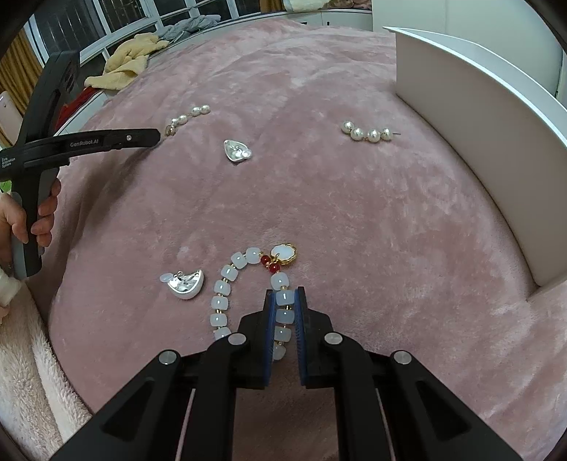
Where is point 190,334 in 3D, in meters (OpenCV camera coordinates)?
(-0.060, 0.066, 0.124)

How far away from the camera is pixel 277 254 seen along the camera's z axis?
5.57 inches

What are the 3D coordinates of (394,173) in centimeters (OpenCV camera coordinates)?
(8.6, -4.5, 15.6)

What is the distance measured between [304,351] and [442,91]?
0.24 m

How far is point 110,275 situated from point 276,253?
143mm

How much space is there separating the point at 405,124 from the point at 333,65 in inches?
7.25

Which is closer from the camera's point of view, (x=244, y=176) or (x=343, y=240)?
(x=343, y=240)

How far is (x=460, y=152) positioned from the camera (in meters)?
0.16

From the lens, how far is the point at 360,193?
152 millimetres

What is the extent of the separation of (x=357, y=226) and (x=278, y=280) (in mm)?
62

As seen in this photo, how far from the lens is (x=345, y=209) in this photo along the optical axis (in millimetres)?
148

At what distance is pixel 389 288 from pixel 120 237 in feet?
0.69

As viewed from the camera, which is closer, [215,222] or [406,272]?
[406,272]

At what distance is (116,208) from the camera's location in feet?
0.57

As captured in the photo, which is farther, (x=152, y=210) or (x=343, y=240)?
(x=152, y=210)

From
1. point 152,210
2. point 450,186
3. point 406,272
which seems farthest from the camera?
point 152,210

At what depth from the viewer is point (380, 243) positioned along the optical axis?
13.4 centimetres

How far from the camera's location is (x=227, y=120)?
214 mm

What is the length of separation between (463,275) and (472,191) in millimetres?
80

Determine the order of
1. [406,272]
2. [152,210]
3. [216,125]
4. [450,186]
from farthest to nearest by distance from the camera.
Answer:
1. [216,125]
2. [152,210]
3. [450,186]
4. [406,272]

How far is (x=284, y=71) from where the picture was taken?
272 mm

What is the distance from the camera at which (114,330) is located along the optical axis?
0.12 metres

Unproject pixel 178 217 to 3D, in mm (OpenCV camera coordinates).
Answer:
(-84, -11, 167)
